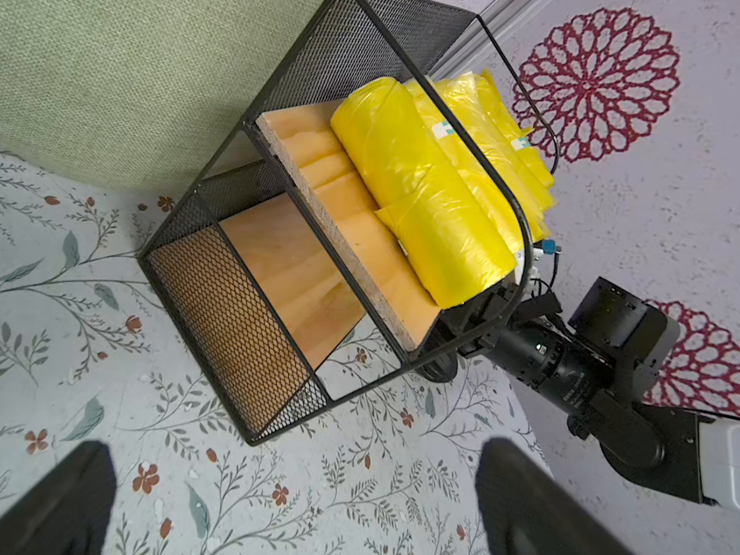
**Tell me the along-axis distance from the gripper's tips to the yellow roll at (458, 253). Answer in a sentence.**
Depth-wise, along the approach, the yellow roll at (458, 253) lies in front of the fingers by 149 millimeters.

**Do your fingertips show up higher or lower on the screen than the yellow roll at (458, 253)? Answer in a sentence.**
In the picture, the fingertips appear lower than the yellow roll at (458, 253).

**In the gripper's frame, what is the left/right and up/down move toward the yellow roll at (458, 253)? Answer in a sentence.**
To line the gripper up with the yellow roll at (458, 253) in its own frame, it should move 85 millimeters right and 43 millimeters down.

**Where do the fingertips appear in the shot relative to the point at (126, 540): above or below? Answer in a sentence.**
The fingertips appear above the point at (126, 540) in the shot.

